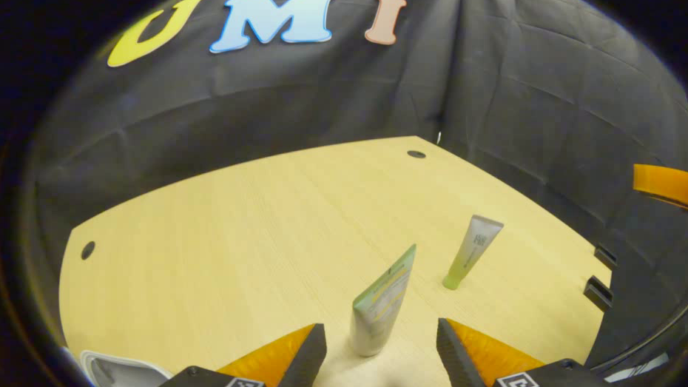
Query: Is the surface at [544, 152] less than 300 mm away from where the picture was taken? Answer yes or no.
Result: no
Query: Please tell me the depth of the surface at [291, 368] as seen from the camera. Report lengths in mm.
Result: 81 mm
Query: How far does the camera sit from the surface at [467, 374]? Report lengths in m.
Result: 0.064 m
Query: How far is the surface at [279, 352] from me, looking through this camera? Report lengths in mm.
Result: 95 mm
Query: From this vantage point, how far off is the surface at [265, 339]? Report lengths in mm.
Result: 205 mm
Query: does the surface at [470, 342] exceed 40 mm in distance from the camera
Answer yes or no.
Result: yes
